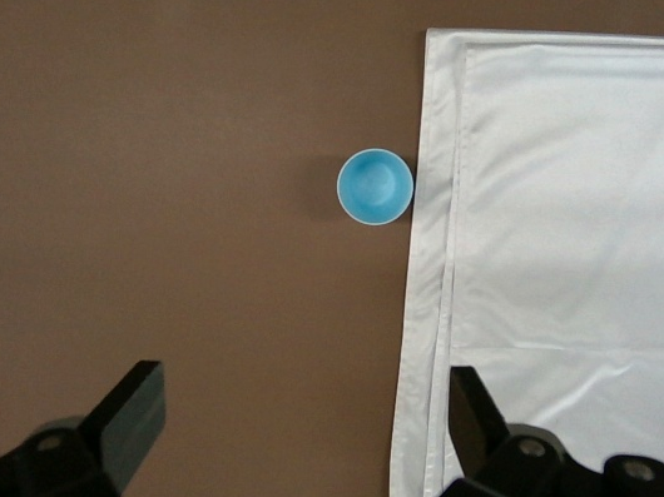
Question: Tell me the along-axis distance from the gripper's tips to the blue cup. Measure in mm.
Answer: 412 mm

Question: State the lateral offset of the blue cup with respect to the gripper tips. Measure in mm.
Answer: 53 mm right

